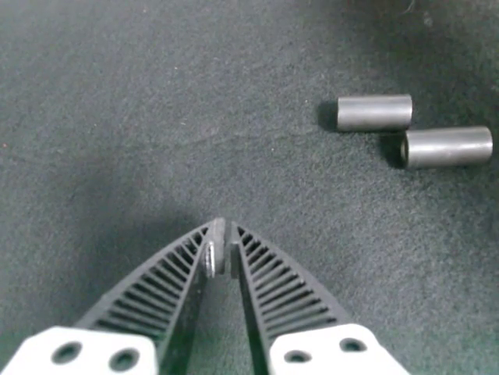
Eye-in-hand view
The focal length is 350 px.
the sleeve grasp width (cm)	1.7
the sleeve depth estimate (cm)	17.0
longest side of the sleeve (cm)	3.5
